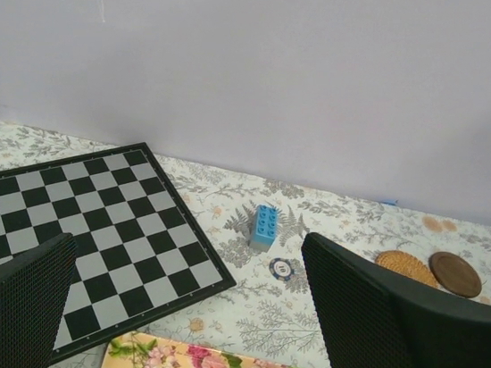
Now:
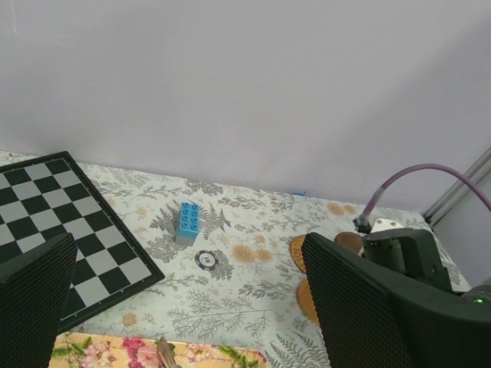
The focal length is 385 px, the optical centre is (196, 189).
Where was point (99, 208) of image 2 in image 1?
[173, 204]
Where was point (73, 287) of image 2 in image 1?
[142, 285]
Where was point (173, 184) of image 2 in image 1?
[251, 183]
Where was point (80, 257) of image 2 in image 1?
[150, 255]
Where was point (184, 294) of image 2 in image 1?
[255, 304]
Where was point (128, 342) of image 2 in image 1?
[193, 350]
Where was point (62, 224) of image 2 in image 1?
[136, 218]
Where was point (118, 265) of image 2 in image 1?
[189, 266]
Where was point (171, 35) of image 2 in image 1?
[263, 24]
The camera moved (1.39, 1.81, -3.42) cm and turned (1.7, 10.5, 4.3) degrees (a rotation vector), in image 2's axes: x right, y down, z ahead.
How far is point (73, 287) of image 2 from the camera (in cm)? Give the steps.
Match in image 1: (142, 285)
Lens distortion: small
Without the rotation = (142, 285) rotated by (-1.7, -10.5, -4.3) degrees = (75, 308)
Parallax in y = 308 - 287 = 21 px
Pixels from centre = 308 - 189 = 119 px
Depth = (focal length * move down - pixels from centre * move ahead) / parallax = (385 * 1.81 - 119 * (-3.42)) / 21 = (696.85 - (-406.98)) / 21 = 1103.83 / 21 = 52.6 cm
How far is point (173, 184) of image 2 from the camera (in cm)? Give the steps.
Match in image 1: (251, 183)
Lens distortion: small
Without the rotation = (251, 183) rotated by (-1.7, -10.5, -4.3) degrees = (180, 193)
Parallax in y = 193 - 184 = 9 px, too small to triangulate
Depth ≈ 76.2 cm
